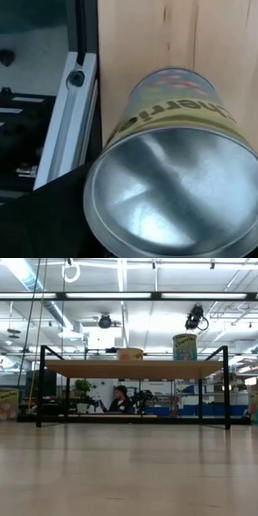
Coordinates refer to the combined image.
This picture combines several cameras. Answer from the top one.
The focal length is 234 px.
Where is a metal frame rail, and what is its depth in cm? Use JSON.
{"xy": [69, 122], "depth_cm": 13.9}
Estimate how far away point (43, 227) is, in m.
0.067
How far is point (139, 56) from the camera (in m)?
0.150
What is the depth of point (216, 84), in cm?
15.6
